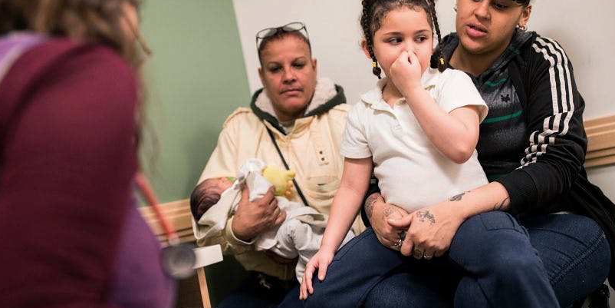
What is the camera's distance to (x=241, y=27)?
99.4 inches

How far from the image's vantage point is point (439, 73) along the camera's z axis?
1.42 m

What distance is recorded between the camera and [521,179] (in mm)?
1321

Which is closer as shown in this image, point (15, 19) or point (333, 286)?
point (15, 19)

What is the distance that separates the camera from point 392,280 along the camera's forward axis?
1.34 m

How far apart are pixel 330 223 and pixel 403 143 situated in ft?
0.94

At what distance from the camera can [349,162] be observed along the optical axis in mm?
1500

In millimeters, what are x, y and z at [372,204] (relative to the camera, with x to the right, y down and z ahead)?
(165, 128, 1437)

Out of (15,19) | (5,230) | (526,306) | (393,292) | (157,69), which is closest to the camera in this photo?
(5,230)

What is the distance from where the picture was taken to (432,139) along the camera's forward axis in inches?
50.0

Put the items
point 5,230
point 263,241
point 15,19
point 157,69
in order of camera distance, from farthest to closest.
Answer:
point 157,69, point 263,241, point 15,19, point 5,230

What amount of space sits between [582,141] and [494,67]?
0.30m

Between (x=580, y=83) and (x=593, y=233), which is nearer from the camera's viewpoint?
(x=593, y=233)

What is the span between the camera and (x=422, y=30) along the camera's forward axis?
1.39 meters

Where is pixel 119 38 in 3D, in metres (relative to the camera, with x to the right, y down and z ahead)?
(-0.20, -0.12, 0.59)

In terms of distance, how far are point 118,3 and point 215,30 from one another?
1839mm

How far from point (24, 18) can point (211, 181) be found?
133cm

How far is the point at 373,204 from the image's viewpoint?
143cm

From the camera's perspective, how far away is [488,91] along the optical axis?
1538 millimetres

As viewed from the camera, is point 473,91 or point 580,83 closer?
point 473,91

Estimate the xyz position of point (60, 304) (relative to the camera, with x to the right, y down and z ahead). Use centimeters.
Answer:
(-20, 12, 45)

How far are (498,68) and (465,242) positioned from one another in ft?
1.91

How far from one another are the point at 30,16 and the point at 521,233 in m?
0.99
